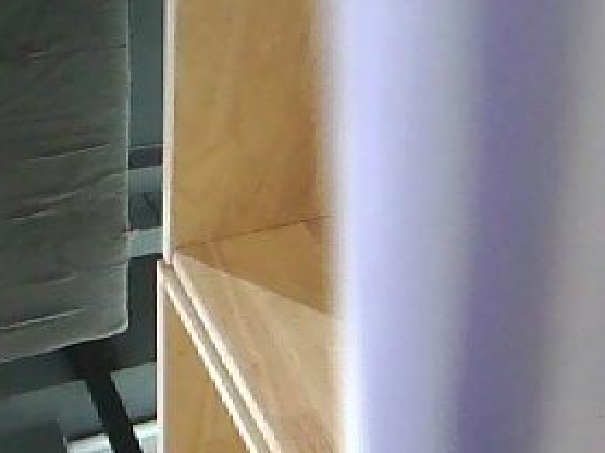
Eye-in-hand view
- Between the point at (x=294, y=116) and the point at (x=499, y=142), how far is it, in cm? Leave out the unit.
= 65.3
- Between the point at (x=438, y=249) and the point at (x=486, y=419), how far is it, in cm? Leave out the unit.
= 1.6
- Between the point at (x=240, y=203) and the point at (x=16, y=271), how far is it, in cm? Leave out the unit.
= 38.5
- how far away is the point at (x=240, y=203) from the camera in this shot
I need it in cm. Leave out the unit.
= 75.3
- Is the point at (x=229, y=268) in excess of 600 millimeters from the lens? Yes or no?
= Yes
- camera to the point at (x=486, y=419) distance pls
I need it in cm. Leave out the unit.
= 7.0
